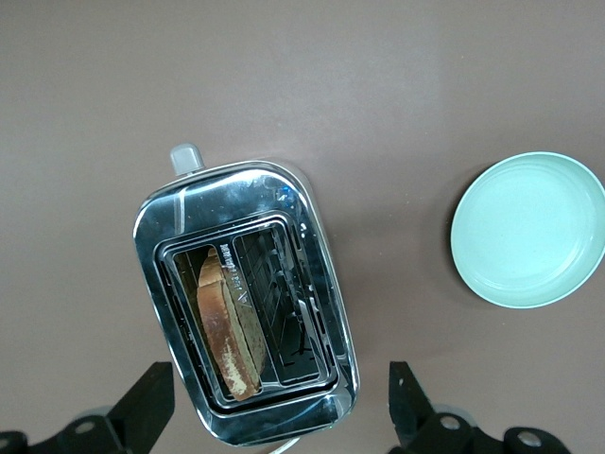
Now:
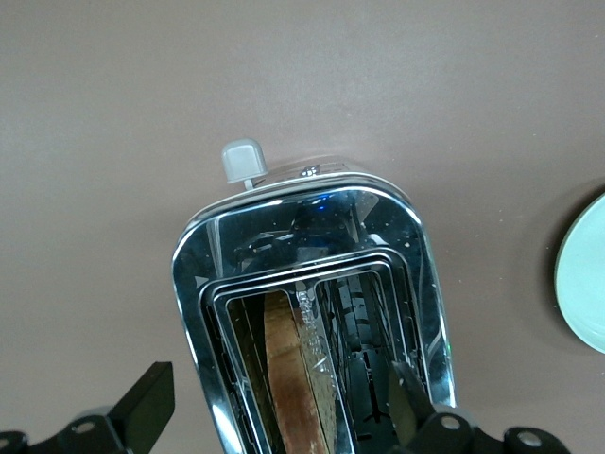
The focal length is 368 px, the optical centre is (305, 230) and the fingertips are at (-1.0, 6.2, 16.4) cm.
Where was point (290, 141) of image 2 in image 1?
[235, 147]
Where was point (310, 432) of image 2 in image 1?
[229, 344]
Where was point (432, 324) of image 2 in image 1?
[316, 263]
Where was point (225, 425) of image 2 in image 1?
[178, 350]
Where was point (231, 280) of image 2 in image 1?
[174, 239]
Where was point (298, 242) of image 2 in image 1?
[218, 209]
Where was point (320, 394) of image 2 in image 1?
[248, 324]
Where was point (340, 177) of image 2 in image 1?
[246, 164]
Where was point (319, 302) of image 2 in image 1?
[238, 252]
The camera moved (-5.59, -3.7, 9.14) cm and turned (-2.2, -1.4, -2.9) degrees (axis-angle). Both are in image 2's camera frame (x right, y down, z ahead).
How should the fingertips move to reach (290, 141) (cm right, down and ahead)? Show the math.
In image 1: (235, 147)
Lens distortion: small
Corrected for the turn = (235, 147) rotated by (2.2, 1.4, 2.9) degrees = (248, 129)
Shift in x = 248 - 290 = -42 px
Pixels from centre = 248 - 305 = -57 px
Depth = (focal length × move right - pixels from centre × move ahead) / shift = (368 × (-5.59) - (-57) × 9.14) / (-42) = (-2057.12 - (-520.98)) / (-42) = -1536.14 / (-42) = 36.6 cm
Right of the camera = (x - centre x) × depth / focal length = (290 - 305) × 36.6 / 368 = -1.5 cm
Down from the camera = (y - centre y) × depth / focal length = (141 - 230) × 36.6 / 368 = -8.9 cm
Offset = (right, down, depth) - fingertips = (-1.5, -8.9, 36.6) - (-1.0, 6.2, 16.4) = (-0.5, -15.1, 20.2) cm
If I closed now, would that point be between the fingertips? no
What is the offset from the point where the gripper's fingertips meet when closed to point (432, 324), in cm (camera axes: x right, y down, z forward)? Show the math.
In image 1: (316, 263)
Lens distortion: small
Corrected for the turn = (316, 263) rotated by (2.2, 1.4, 2.9) degrees = (324, 250)
Shift in x = 324 - 432 = -108 px
Pixels from centre = 324 - 305 = 19 px
Depth = (focal length × move right - pixels from centre × move ahead) / shift = (368 × (-5.59) - 19 × 9.14) / (-108) = (-2057.12 - 173.66) / (-108) = -2230.78 / (-108) = 20.7 cm
Right of the camera = (x - centre x) × depth / focal length = (432 - 305) × 20.7 / 368 = 7.1 cm
Down from the camera = (y - centre y) × depth / focal length = (324 - 230) × 20.7 / 368 = 5.3 cm
Offset = (right, down, depth) - fingertips = (7.1, 5.3, 20.7) - (-1.0, 6.2, 16.4) = (8.1, -0.9, 4.3) cm
If I closed now, would that point be between the fingertips? no
